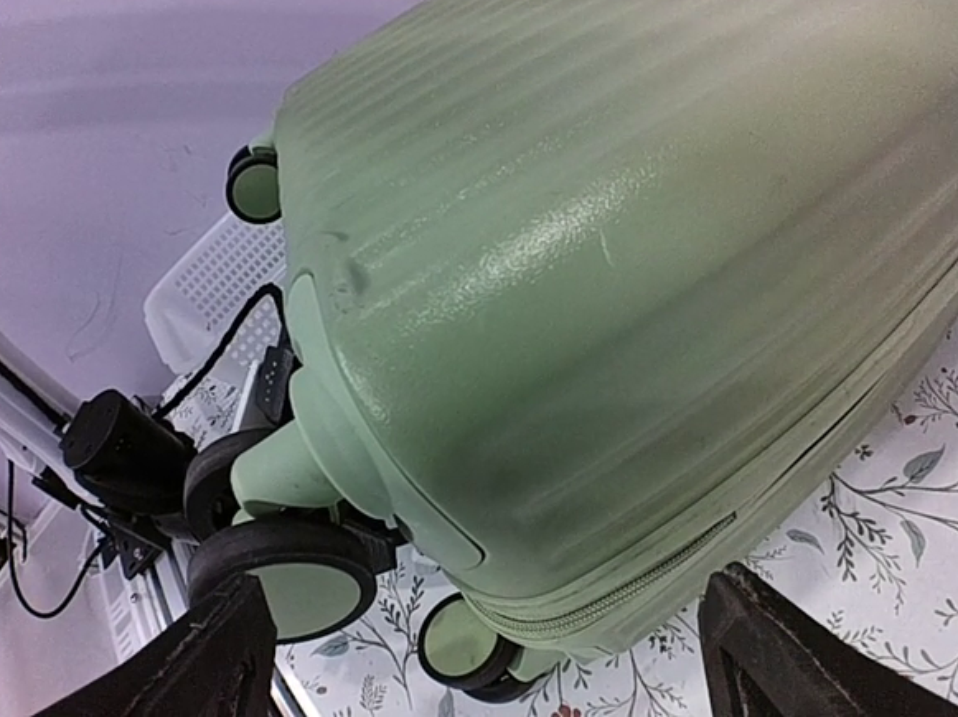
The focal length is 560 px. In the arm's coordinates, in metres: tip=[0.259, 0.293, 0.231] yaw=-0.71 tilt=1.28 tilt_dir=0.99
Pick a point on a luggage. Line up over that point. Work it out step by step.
Luggage: at (643, 210)
Spot straight below the gripper: (666, 701)
Gap right in the image ~ 0.049 m (measured in the arm's xy plane; from this camera angle, the point appears left of the landing spot)
Gap up in the image ~ 0.069 m
Image right, in the arm's axes = (cos(yaw), sin(yaw)) = (cos(-0.71), sin(-0.71)) = (0.758, -0.652)
Image up, in the arm's axes = (-sin(yaw), cos(yaw)) = (0.652, 0.758)
Move = gap right * image right + gap up * image up = 0.049 * (0.758, -0.652) + 0.069 * (0.652, 0.758) = (0.082, 0.020) m
Goal = tip + move = (0.259, 0.293) + (0.082, 0.020) = (0.341, 0.313) m
Distance to move = sqrt(0.082**2 + 0.020**2) = 0.084 m
Lined up before moving (within 0.02 m)? 0.084 >= 0.02, so no
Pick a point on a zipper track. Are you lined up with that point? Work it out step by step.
Zipper track: at (548, 627)
Spot straight below the gripper: (666, 701)
Gap right in the image ~ -0.020 m
Gap up in the image ~ 0.021 m
Image right, in the arm's axes = (cos(yaw), sin(yaw)) = (cos(-0.71), sin(-0.71)) = (0.758, -0.652)
Image up, in the arm's axes = (-sin(yaw), cos(yaw)) = (0.652, 0.758)
Move = gap right * image right + gap up * image up = -0.020 * (0.758, -0.652) + 0.021 * (0.652, 0.758) = (-0.001, 0.029) m
Goal = tip + move = (0.259, 0.293) + (-0.001, 0.029) = (0.258, 0.322) m
Distance to move = sqrt((-0.001)**2 + 0.029**2) = 0.029 m
Lined up (within 0.02 m)? 0.029 >= 0.02, so no
